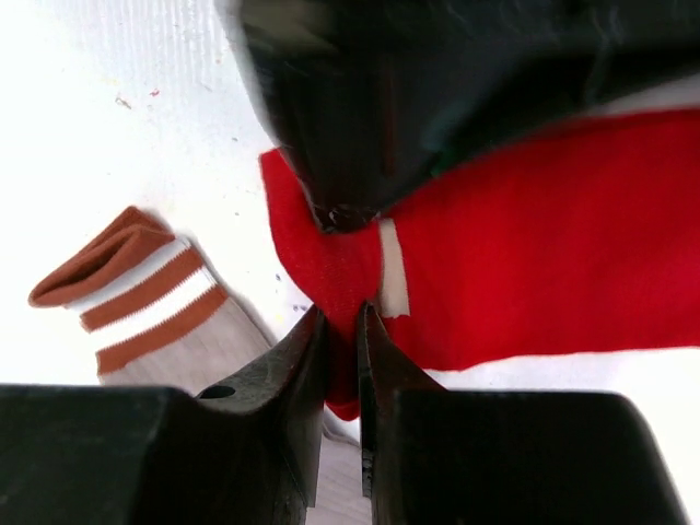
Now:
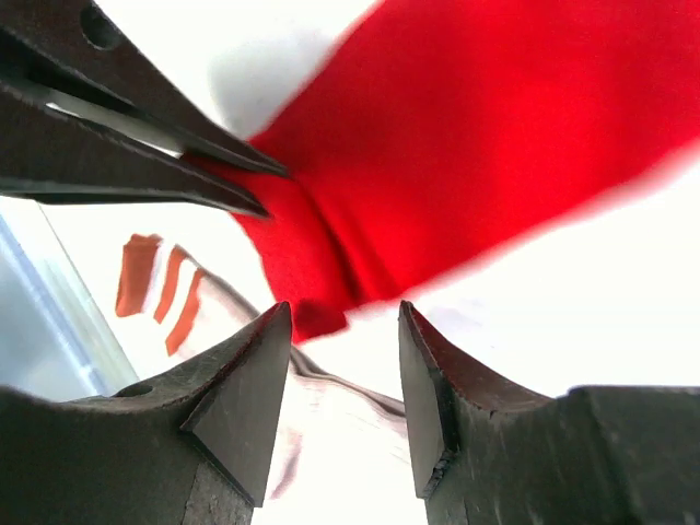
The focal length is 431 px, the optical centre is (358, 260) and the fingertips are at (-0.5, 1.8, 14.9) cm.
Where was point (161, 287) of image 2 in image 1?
[133, 285]
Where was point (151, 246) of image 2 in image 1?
[157, 234]
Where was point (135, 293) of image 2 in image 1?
[93, 285]
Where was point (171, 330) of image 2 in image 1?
[116, 343]
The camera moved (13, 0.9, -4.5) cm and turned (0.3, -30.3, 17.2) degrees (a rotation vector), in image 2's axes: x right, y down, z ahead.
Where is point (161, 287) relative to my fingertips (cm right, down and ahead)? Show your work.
Same point in image 1: (133, 285)
Lens distortion: small
Corrected for the turn = (133, 285) rotated by (-0.3, 30.3, -17.2) degrees = (391, 311)
Parallax in x = 391 - 161 = 230 px
Pixels from centre = 391 - 358 = 33 px
Depth = (focal length * move right - pixels from centre * move ahead) / parallax = (431 * 13 - 33 * (-4.5)) / 230 = (5603 - (-148.5)) / 230 = 5751.5 / 230 = 25.0 cm
Right of the camera = (x - centre x) * depth / focal length = (161 - 358) * 25.0 / 431 = -11.4 cm
Down from the camera = (y - centre y) * depth / focal length = (287 - 260) * 25.0 / 431 = 1.6 cm
From the fingertips = (right, down, depth) - fingertips = (-11.4, 1.6, 25.0) - (-0.5, 1.8, 14.9) = (-10.9, -0.2, 10.1) cm
Between the fingers? no
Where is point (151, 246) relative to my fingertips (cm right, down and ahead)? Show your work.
Same point in image 1: (157, 234)
Lens distortion: small
Corrected for the turn = (157, 234) rotated by (-0.3, 30.3, -17.2) degrees = (396, 261)
Parallax in x = 396 - 151 = 245 px
Pixels from centre = 396 - 358 = 38 px
Depth = (focal length * move right - pixels from centre * move ahead) / parallax = (431 * 13 - 38 * (-4.5)) / 245 = (5603 - (-171)) / 245 = 5774 / 245 = 23.6 cm
Right of the camera = (x - centre x) * depth / focal length = (151 - 358) * 23.6 / 431 = -11.3 cm
Down from the camera = (y - centre y) * depth / focal length = (246 - 260) * 23.6 / 431 = -0.8 cm
From the fingertips = (right, down, depth) - fingertips = (-11.3, -0.8, 23.6) - (-0.5, 1.8, 14.9) = (-10.8, -2.6, 8.7) cm
Between the fingers? no
